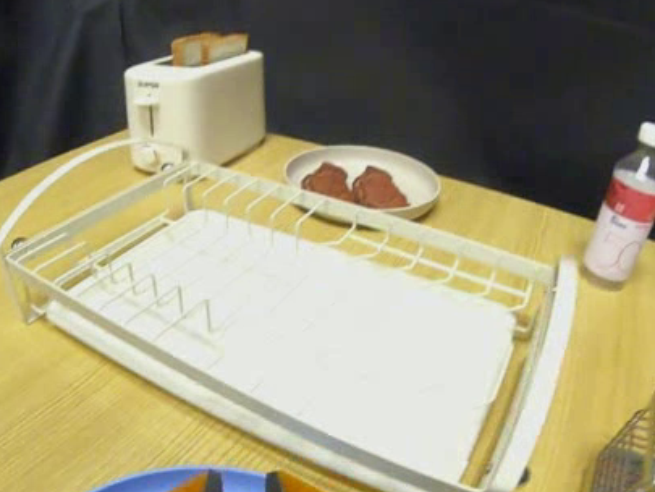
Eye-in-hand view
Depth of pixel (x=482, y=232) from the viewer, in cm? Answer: 60.6 cm
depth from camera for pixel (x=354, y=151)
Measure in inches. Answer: 28.5 in
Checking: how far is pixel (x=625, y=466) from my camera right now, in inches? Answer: 9.6 in
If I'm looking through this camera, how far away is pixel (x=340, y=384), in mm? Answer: 369 mm
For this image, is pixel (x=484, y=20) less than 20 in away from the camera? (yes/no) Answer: no
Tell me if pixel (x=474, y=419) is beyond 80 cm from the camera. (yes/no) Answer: no
